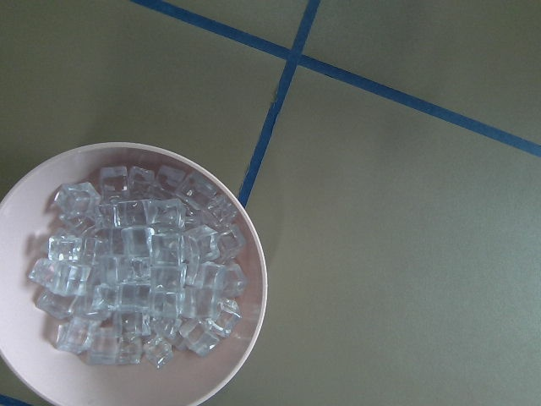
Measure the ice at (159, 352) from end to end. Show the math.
Real size ≈ 2.4 cm
Edge pixels: (148, 341), (168, 361)
Size in the image = √((168 - 148)² + (361 - 341)²) = 28 px
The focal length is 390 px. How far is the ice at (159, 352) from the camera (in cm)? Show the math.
Depth = focal length × real size / size in the image = 390 × 2.4 / 28 = 33.4 cm
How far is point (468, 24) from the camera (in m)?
0.358
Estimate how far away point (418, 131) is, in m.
0.366
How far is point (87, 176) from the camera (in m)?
0.308
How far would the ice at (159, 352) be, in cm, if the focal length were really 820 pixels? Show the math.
Depth = focal length × real size / size in the image = 820 × 2.4 / 28 = 70.3 cm
